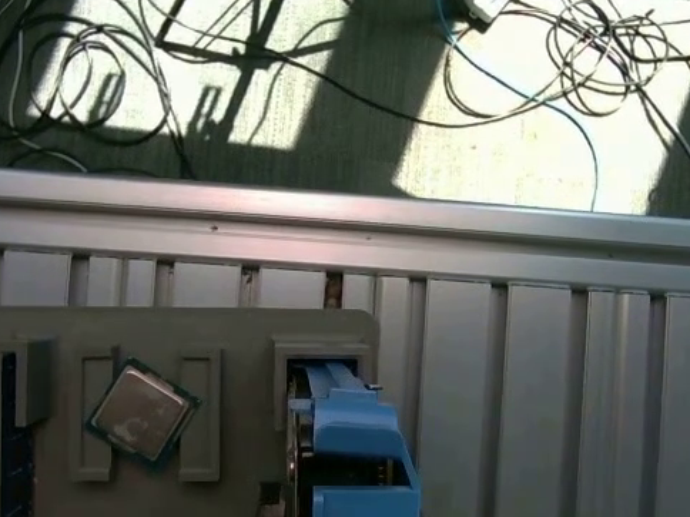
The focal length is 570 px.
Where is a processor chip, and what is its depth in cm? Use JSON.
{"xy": [141, 413], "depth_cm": 24.3}
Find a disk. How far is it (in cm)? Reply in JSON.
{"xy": [352, 496], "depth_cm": 10.7}
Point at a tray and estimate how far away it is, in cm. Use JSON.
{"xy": [40, 331], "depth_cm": 24.9}
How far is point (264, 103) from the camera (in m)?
1.107
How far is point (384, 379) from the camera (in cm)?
26.7
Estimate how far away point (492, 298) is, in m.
0.272
